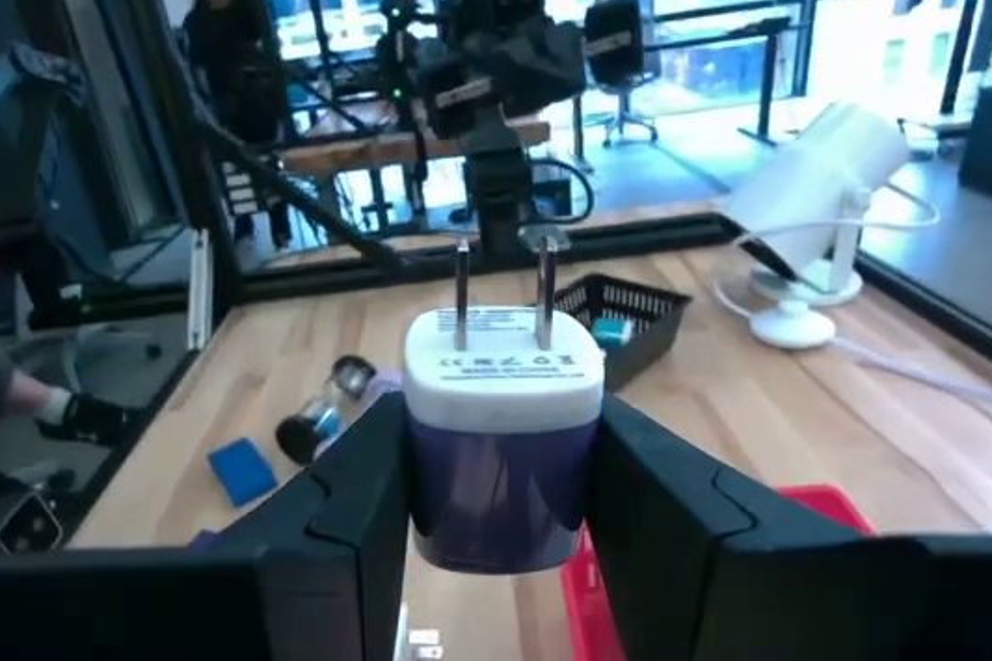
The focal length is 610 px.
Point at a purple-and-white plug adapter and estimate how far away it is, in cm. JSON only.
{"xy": [505, 438], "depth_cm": 9.2}
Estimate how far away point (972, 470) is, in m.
0.39
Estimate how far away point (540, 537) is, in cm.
9.8
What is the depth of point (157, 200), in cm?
365.2
